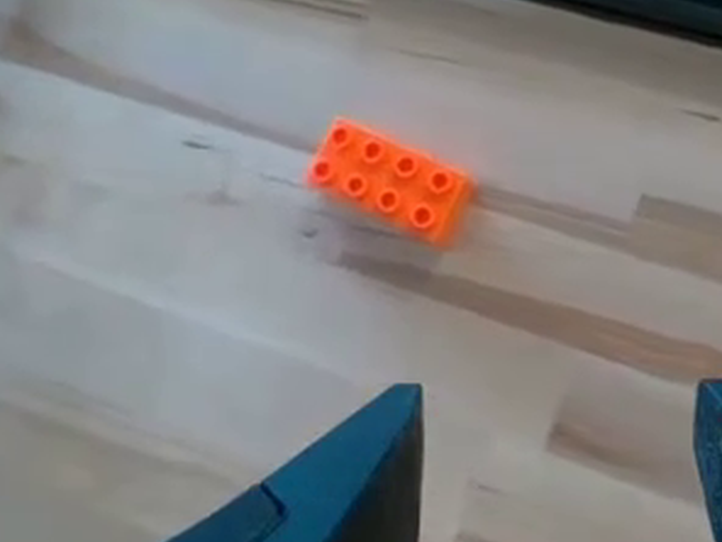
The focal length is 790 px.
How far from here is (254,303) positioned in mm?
363

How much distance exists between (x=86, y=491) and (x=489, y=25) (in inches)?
10.78

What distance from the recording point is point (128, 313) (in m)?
0.38

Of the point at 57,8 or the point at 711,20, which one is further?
the point at 57,8

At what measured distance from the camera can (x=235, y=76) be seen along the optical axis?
1.266 ft

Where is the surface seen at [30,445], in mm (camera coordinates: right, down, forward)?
(-147, 79, 385)

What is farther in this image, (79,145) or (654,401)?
(79,145)

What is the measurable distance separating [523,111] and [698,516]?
7.21 inches

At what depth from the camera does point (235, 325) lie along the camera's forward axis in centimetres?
36.4

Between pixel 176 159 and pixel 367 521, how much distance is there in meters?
0.33

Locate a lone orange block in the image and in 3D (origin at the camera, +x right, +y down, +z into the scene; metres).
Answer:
(393, 179), at (0.015, -0.038, 0.333)

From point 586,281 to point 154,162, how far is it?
0.686 feet

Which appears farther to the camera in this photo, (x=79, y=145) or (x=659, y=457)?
(x=79, y=145)

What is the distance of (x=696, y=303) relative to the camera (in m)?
0.30

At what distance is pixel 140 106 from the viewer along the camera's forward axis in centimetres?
39.9

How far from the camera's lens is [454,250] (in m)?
0.34

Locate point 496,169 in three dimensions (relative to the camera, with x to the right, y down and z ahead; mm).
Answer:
(59, -44, 339)

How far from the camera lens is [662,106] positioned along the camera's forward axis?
12.64 inches
